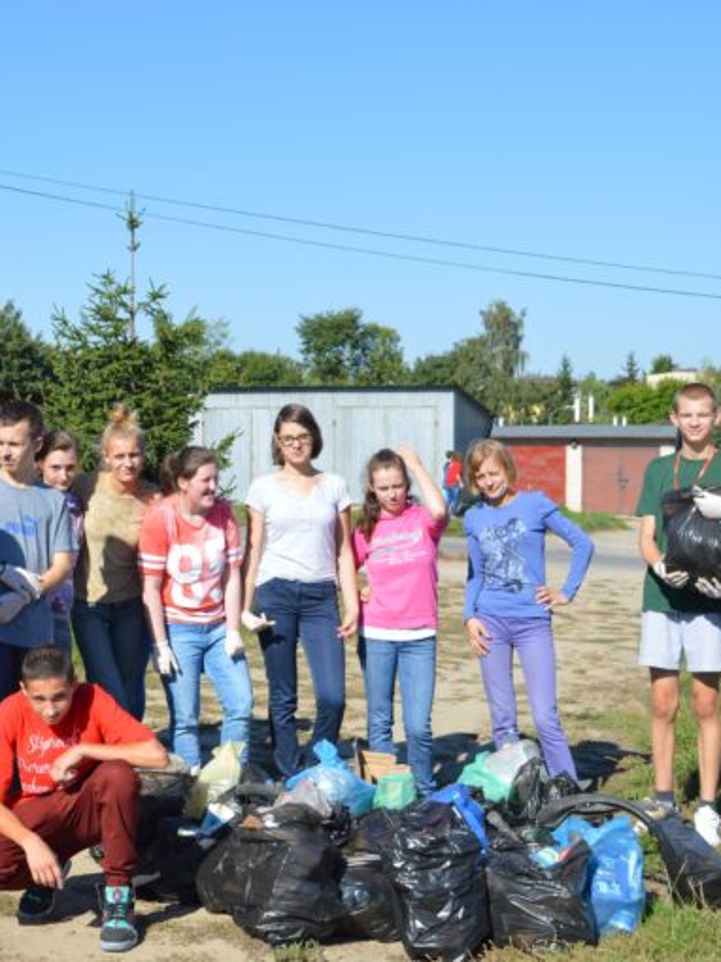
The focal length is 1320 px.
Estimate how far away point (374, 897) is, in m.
4.69
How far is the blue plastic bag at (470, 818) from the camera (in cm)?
504.7
